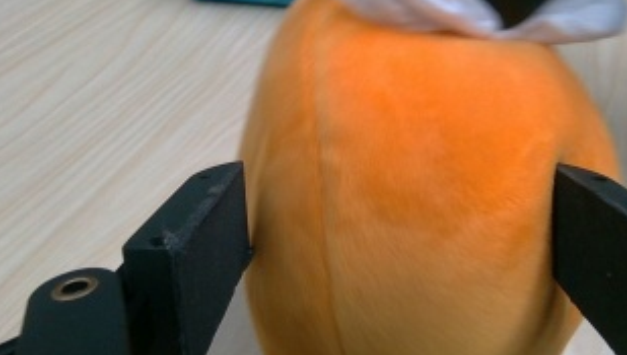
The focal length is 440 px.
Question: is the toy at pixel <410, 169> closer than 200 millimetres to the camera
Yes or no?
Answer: Yes

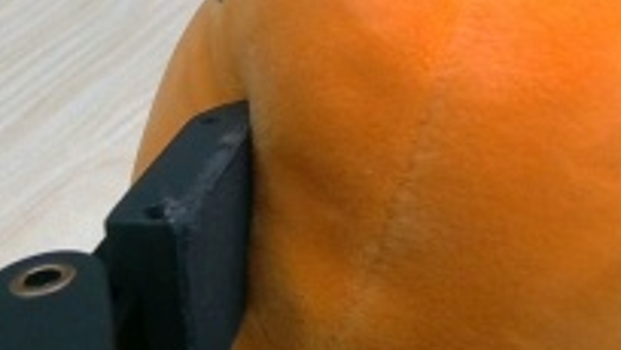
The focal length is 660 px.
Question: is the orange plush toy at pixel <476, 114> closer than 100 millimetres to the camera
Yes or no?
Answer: Yes

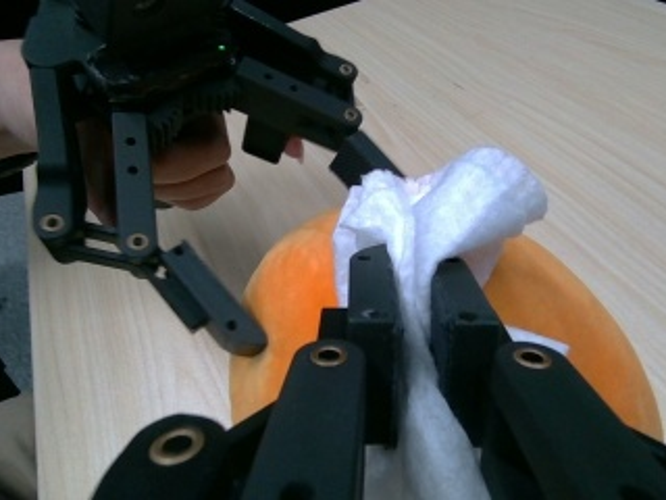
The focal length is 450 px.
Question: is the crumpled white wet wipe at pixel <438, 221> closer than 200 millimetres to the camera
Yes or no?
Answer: Yes

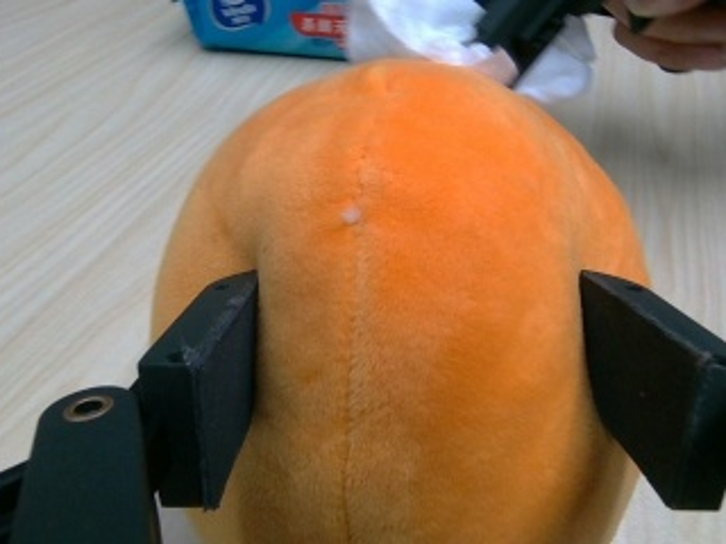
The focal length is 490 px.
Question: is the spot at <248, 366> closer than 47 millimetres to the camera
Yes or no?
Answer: No

